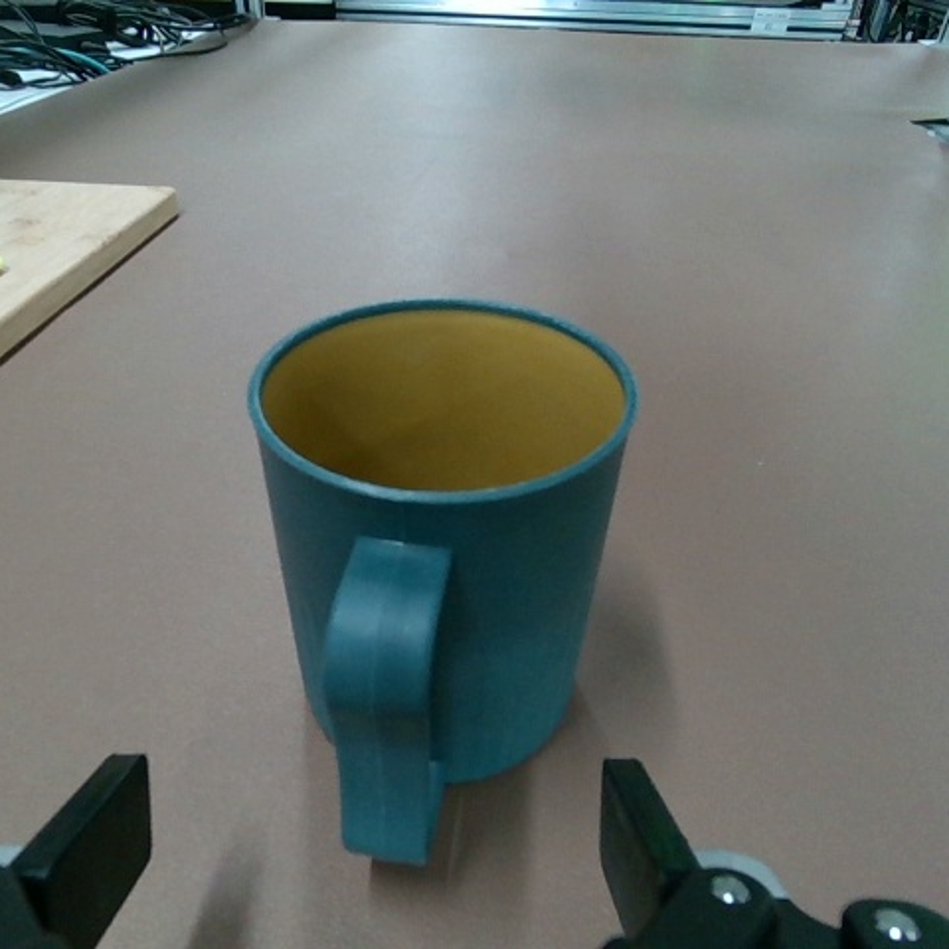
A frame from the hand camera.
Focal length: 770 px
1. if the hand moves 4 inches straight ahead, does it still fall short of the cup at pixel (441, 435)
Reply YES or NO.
NO
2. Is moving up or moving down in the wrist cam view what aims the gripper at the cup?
up
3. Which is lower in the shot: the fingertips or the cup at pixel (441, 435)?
the fingertips
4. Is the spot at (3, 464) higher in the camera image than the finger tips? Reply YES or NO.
YES
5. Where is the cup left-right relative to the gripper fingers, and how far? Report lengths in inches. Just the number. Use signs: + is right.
0.6
